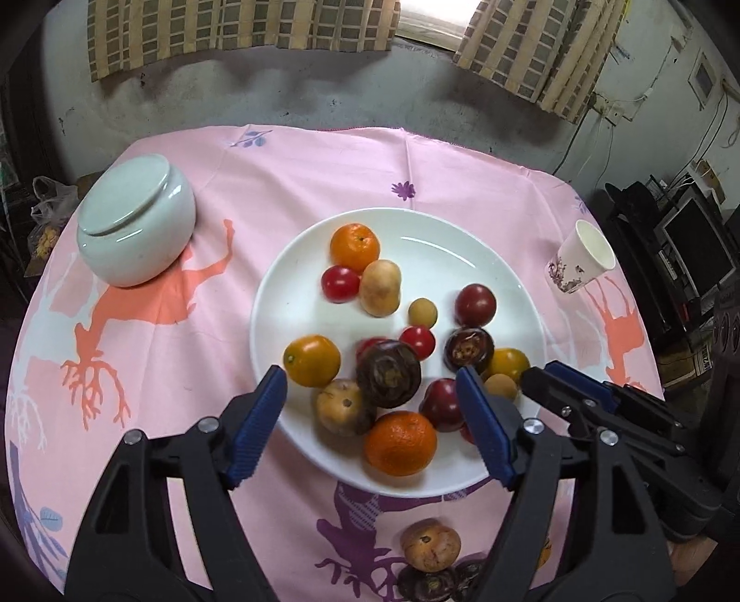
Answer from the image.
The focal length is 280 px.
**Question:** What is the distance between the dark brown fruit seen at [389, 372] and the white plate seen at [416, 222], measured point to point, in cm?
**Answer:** 17.4

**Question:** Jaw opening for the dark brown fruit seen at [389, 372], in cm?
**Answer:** 4.1

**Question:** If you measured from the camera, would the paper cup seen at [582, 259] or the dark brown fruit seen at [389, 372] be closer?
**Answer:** dark brown fruit

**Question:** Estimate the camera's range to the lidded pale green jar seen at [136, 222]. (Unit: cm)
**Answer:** 17.3

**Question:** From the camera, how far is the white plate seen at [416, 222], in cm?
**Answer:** 28.4

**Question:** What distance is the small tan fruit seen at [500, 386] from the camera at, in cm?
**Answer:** 19.3

